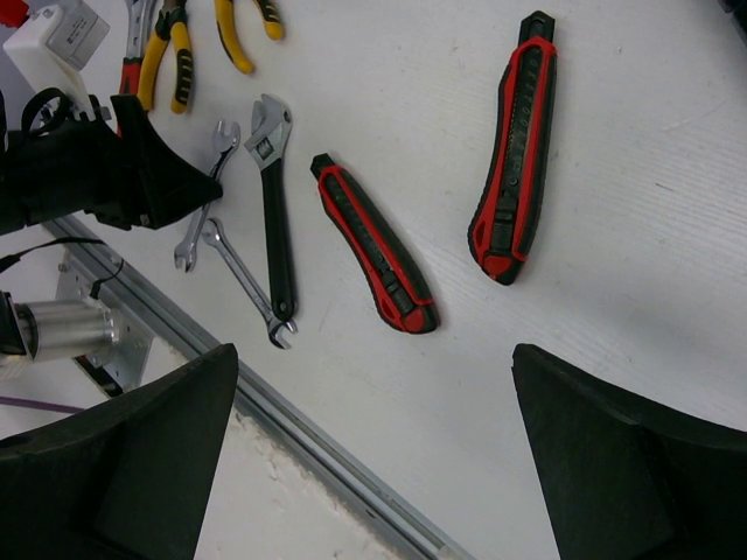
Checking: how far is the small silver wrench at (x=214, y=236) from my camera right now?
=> 43.4 cm
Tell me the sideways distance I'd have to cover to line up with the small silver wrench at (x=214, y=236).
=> left 15.2 cm
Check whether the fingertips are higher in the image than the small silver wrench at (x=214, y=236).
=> no
